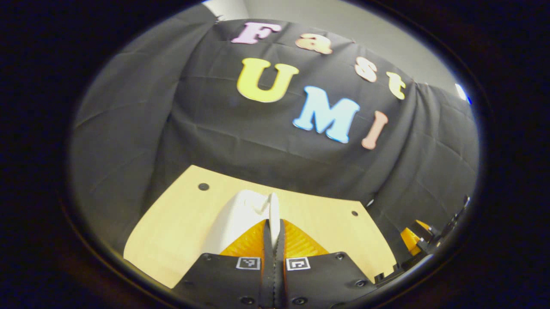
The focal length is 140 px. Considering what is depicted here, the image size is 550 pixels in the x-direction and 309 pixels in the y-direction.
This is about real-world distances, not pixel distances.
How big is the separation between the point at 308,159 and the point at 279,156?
0.20m

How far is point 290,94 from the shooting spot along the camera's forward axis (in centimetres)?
75.8

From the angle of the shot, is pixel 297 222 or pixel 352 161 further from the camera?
pixel 352 161

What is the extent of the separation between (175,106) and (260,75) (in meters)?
0.67

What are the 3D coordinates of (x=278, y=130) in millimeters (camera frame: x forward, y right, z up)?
(846, 26, 195)

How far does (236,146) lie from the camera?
0.89m

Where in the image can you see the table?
(180, 214)

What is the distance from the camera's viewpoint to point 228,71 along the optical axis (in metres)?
0.67

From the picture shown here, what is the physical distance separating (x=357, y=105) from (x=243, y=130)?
2.629 feet

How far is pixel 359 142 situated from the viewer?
83.9 centimetres

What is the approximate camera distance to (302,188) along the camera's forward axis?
3.328 feet

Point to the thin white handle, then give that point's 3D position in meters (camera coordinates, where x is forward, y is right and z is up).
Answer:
[273, 214], at (0.124, -0.001, -0.063)

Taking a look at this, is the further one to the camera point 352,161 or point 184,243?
point 352,161

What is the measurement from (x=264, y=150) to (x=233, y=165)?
253 mm

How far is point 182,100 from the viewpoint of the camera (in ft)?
2.42

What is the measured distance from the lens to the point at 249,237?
9.8 centimetres

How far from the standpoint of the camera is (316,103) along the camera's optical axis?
77.4 cm

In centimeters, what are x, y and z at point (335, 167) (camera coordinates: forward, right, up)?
(92.6, 44.1, -7.9)

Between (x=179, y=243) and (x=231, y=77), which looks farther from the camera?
(x=231, y=77)
